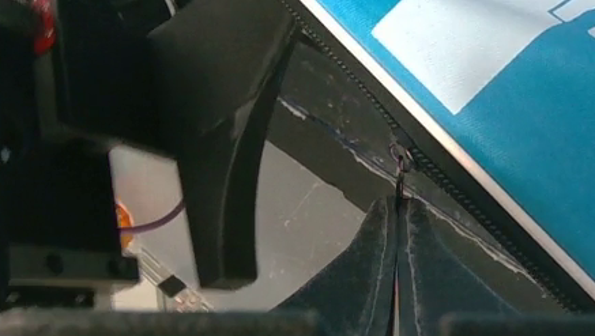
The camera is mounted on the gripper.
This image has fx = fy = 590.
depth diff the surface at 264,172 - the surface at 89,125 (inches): 16
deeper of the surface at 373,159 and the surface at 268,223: surface at 268,223
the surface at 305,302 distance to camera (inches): 3
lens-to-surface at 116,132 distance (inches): 8
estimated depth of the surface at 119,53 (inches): 8
